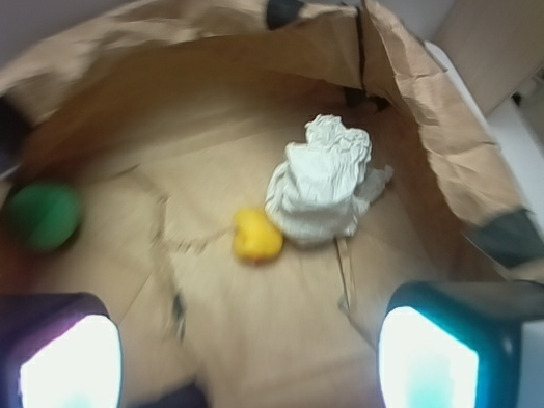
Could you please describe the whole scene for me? The view looks down into a space lined with creased brown paper, held at its edges by pieces of dark tape or clips. A crumpled white item and a small yellow object sit near the middle, and a round green object is off to the left. Two dark gripper fingers with brightly glowing pads reach in from the lower corners.
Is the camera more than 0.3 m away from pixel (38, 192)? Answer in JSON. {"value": false}
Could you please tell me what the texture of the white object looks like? Crumpled and wrinkled
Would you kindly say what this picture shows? It shows a brown paper-lined space holding a crumpled white object, a small yellow object and a round green object, with two glowing gripper fingers in the foreground.
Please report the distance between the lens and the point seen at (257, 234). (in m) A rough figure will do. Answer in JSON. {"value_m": 0.19}
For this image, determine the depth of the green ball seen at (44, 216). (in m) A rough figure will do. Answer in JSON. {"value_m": 0.17}
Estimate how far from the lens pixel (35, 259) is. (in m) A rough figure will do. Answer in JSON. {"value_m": 0.18}
